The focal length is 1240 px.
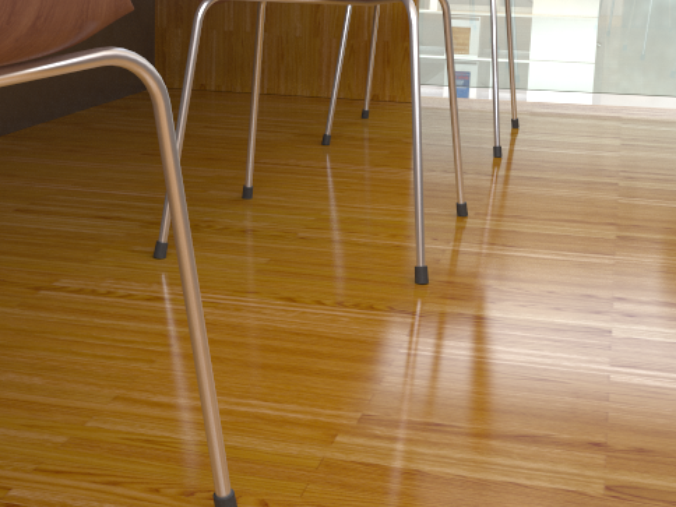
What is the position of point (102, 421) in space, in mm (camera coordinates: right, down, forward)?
(-215, 153, 1134)

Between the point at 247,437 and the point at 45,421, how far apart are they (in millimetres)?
187

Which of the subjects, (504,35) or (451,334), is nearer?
(451,334)

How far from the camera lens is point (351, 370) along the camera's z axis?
129cm

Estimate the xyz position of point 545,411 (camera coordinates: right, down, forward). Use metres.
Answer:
(0.20, 0.15, 1.20)

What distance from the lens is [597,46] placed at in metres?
3.29

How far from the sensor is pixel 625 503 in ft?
3.32

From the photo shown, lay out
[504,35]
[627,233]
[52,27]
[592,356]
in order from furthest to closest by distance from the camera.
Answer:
[504,35], [627,233], [592,356], [52,27]

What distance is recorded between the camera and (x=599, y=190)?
2228mm

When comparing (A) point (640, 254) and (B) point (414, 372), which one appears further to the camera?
(A) point (640, 254)

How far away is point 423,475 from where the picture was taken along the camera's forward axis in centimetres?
105

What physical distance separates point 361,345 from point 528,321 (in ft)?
0.74

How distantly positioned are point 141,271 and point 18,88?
3.84 feet

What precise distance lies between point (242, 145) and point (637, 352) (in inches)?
52.7

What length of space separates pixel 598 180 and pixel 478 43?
1.11 meters

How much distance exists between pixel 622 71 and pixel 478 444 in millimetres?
2369

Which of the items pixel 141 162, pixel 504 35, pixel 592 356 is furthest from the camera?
pixel 504 35

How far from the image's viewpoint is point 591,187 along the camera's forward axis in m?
2.25

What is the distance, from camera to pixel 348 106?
3.17m

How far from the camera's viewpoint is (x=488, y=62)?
3346 mm

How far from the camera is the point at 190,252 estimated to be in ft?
2.85

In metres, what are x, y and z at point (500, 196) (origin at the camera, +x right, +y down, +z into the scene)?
(0.28, -0.10, 2.15)

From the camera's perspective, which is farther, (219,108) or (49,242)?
(219,108)
